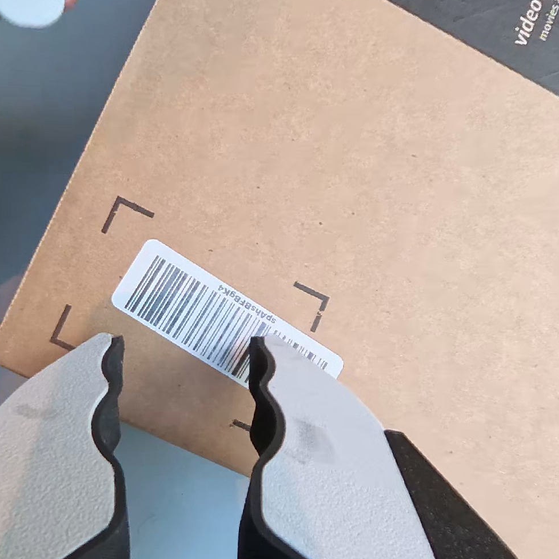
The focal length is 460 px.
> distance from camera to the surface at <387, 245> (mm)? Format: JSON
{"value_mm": 176}
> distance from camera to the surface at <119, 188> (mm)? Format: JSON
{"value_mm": 153}
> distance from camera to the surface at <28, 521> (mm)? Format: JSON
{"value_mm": 60}
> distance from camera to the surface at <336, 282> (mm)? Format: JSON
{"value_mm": 167}
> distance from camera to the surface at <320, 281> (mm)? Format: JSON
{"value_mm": 165}
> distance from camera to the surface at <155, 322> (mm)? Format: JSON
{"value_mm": 145}
